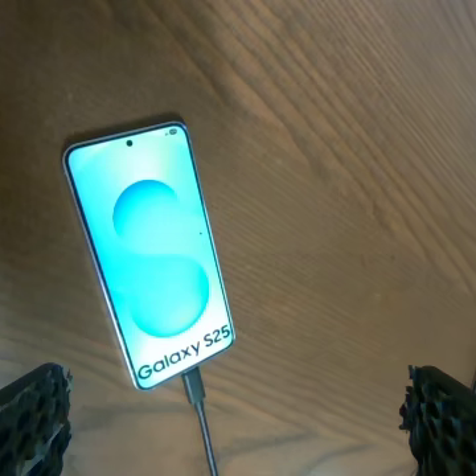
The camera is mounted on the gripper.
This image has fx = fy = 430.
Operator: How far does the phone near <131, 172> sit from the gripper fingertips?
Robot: 15.7 cm
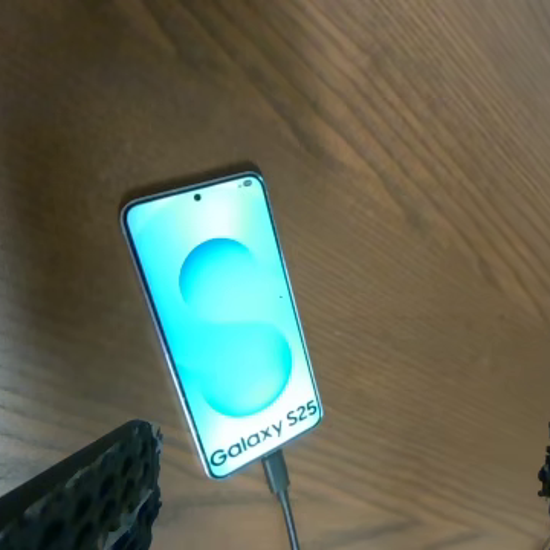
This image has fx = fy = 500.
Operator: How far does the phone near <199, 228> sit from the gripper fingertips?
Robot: 16.1 cm
